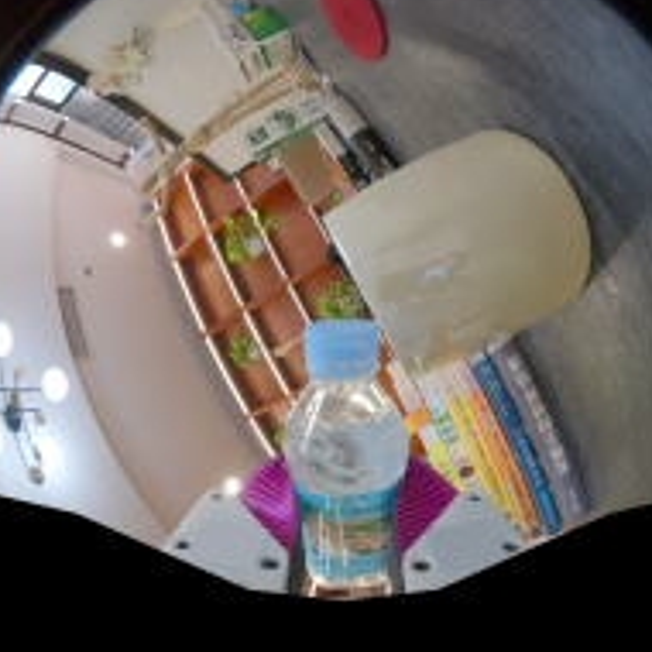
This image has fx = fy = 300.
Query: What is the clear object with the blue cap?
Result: A plastic water bottle
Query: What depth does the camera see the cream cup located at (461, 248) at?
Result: 8.1 cm
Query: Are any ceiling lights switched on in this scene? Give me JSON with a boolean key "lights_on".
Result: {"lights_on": true}
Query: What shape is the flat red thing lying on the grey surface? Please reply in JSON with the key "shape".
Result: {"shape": "round"}
